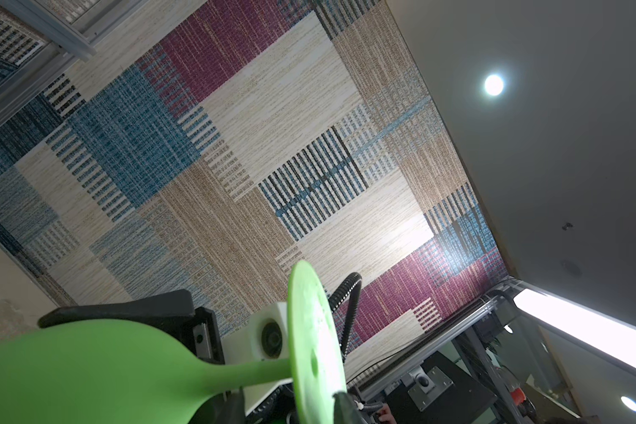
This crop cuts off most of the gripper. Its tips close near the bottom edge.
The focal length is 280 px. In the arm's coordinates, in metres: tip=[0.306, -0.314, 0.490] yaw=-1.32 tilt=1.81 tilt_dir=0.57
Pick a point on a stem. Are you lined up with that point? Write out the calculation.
Stem: at (250, 371)
Going straight down, the gripper lands at: (286, 409)
Gap right in the image ≈ -0.012 m
Gap up in the image ≈ 0.013 m
Image right, in the arm's axes = (cos(yaw), sin(yaw)) = (cos(-1.32), sin(-1.32)) = (0.248, -0.969)
Image up, in the arm's axes = (-sin(yaw), cos(yaw)) = (0.969, 0.248)
Move = gap right × image right + gap up × image up = -0.012 × (0.248, -0.969) + 0.013 × (0.969, 0.248) = (0.010, 0.015) m
New position = tip + move = (0.306, -0.314) + (0.010, 0.015) = (0.316, -0.299) m
Distance to move = √(0.010² + 0.015²) = 0.018 m
Lined up (within 0.02 m)? 0.018 < 0.02, so yes
